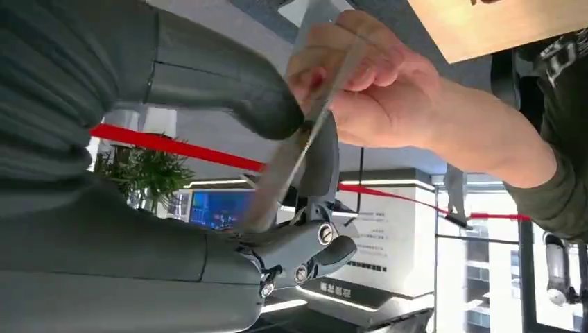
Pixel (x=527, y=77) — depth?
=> About 100.9 cm
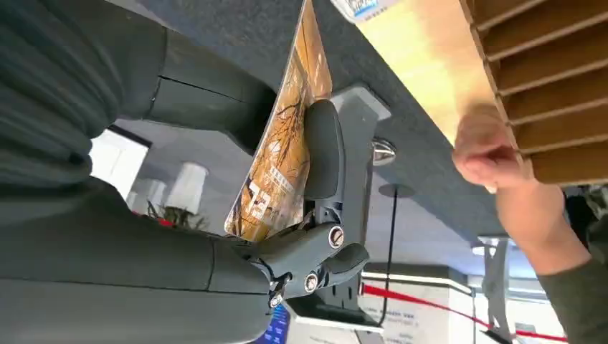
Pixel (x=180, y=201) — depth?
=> About 267.2 cm
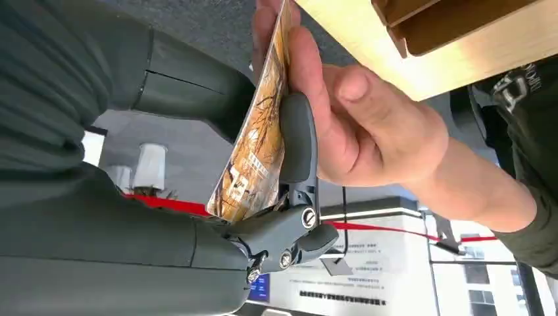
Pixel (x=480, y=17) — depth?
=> About 20.2 cm
